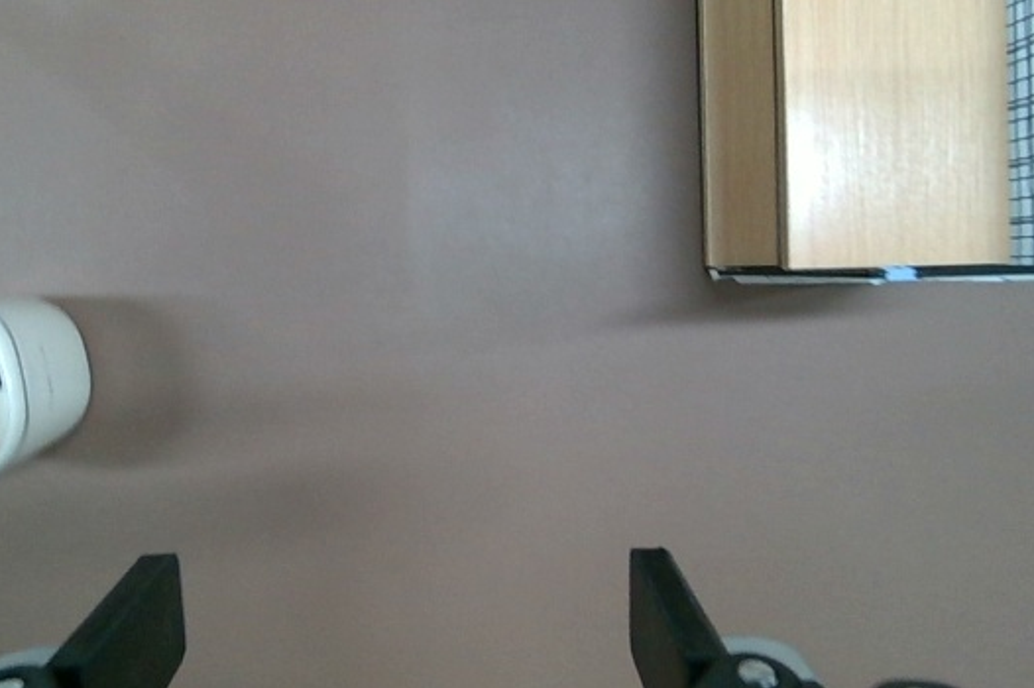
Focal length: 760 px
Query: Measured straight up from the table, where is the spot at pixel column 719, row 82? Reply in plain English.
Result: The spot at pixel column 719, row 82 is 2.0cm above the table.
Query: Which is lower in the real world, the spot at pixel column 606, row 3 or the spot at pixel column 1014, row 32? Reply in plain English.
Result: Of the spot at pixel column 606, row 3 and the spot at pixel column 1014, row 32, the spot at pixel column 606, row 3 is lower.
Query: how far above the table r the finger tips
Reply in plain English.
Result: The tool tip's height over the table is 49.5cm.
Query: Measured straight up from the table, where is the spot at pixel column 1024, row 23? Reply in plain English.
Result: The spot at pixel column 1024, row 23 is 16.9cm above the table.
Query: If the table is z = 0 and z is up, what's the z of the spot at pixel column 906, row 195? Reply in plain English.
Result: Measured up from the table, the spot at pixel column 906, row 195 is at 16.1cm.
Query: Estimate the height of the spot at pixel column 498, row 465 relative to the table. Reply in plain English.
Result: Measured up from the table, the spot at pixel column 498, row 465 is at 0.0cm.
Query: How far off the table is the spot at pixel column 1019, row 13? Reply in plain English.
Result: Relative to the table, the height of the spot at pixel column 1019, row 13 is 16.5cm.
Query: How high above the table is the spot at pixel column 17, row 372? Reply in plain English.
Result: Relative to the table, the height of the spot at pixel column 17, row 372 is 12.7cm.
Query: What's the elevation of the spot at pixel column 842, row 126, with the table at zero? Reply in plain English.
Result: The spot at pixel column 842, row 126 is 16.1cm above the table.
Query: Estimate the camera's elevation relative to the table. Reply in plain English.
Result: The lens's height over the table is 64.9cm.
